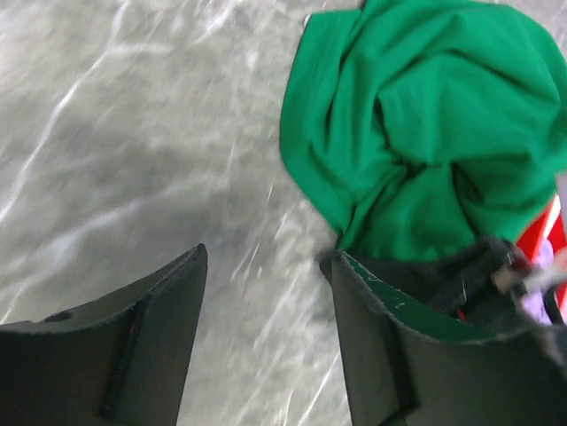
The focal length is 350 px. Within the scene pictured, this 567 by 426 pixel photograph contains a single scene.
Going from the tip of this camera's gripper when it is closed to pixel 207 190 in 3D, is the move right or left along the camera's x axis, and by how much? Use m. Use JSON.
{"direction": "left", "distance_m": 0.037}

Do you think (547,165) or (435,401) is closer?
(435,401)

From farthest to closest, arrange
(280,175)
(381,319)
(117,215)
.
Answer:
(280,175)
(117,215)
(381,319)

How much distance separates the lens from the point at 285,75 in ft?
0.72

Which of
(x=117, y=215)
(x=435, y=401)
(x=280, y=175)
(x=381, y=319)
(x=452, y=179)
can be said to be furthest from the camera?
(x=452, y=179)

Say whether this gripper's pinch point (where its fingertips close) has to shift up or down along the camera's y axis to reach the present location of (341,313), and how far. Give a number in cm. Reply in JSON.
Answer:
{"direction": "down", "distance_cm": 1.8}

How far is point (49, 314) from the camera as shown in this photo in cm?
16.4

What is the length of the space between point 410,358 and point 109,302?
0.07 meters

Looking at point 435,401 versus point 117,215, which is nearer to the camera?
point 435,401

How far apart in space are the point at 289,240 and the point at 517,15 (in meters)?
0.21

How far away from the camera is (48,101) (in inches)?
5.72

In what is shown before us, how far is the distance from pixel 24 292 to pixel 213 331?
0.11 m

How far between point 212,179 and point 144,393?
5.26 inches

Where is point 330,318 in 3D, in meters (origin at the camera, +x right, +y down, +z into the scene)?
(0.042, 0.091, 0.306)

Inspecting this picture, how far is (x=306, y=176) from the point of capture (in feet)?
0.79

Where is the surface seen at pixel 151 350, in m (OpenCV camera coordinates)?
(-0.034, 0.035, 0.090)

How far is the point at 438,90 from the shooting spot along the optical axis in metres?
0.23

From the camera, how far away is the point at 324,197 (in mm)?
257

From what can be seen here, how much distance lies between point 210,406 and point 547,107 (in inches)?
12.20

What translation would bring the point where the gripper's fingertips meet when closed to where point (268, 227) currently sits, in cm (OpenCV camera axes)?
(-0.3, -0.9, 8.9)

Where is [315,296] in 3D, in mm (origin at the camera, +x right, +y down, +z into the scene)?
(28, 67, 287)

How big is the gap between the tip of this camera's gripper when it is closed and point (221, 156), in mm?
80

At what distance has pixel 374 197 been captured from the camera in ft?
0.90

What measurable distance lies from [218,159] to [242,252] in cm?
6.4

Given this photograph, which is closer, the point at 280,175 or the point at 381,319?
the point at 381,319

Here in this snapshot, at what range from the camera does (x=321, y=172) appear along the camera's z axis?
240 millimetres

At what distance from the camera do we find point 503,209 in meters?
0.27
